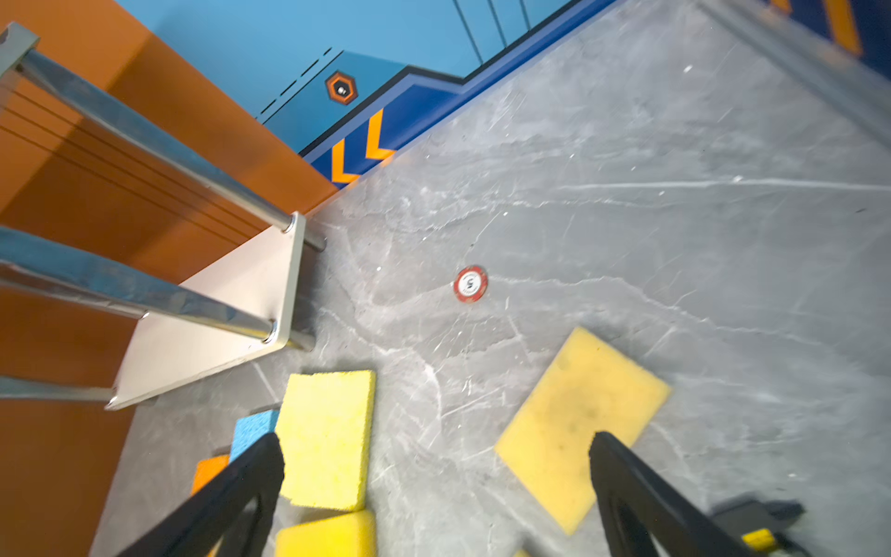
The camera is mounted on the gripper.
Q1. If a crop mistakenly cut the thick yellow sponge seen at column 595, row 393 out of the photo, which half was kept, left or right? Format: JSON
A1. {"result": "left"}

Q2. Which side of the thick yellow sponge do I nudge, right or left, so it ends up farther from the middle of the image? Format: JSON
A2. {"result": "left"}

